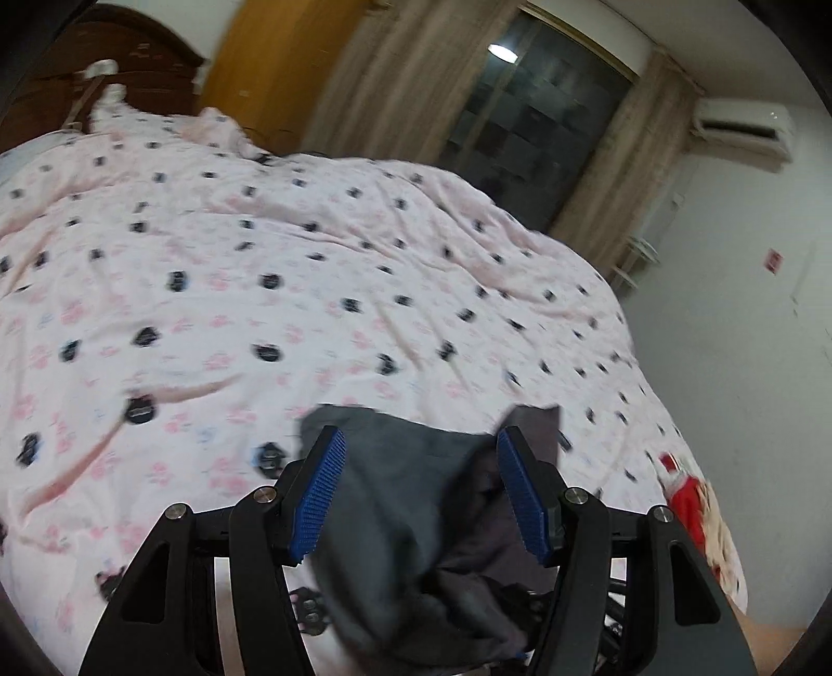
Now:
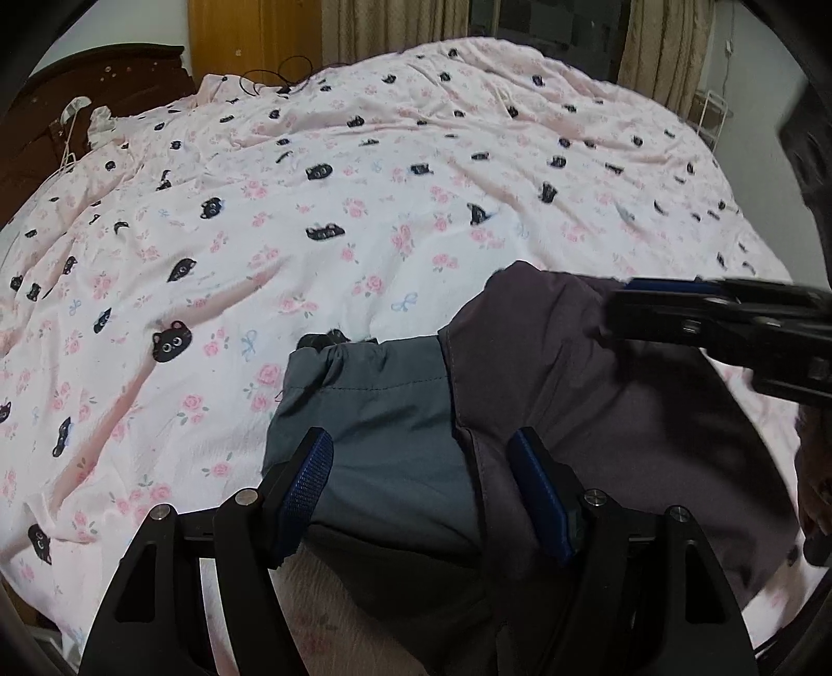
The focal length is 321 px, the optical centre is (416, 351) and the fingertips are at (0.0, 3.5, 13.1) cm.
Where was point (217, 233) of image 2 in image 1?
[181, 316]
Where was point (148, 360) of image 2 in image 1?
[120, 418]
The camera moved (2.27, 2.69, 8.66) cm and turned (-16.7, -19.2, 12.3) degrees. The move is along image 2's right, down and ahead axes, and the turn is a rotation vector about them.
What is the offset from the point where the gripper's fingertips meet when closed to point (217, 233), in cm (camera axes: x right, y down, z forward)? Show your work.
Same point in image 1: (181, 316)
Lens distortion: too large to triangulate
Depth ≈ 24.4 cm
Right of the camera ≈ -18.6 cm
Down from the camera ≈ -11.1 cm
From the fingertips = (right, down, depth) - fingertips = (-18.6, -11.1, 24.4) - (0.0, 3.5, 13.1) = (-18.6, -14.6, 11.3) cm
Would the fingertips close on that exact spot? no
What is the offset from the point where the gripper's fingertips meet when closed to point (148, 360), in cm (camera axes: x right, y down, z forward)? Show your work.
Same point in image 1: (120, 418)
Lens distortion: too large to triangulate
Depth ≈ 15.2 cm
Right of the camera ≈ -17.1 cm
Down from the camera ≈ 0.6 cm
From the fingertips = (right, down, depth) - fingertips = (-17.1, 0.6, 15.2) - (0.0, 3.5, 13.1) = (-17.1, -2.9, 2.1) cm
Would the fingertips close on that exact spot? no
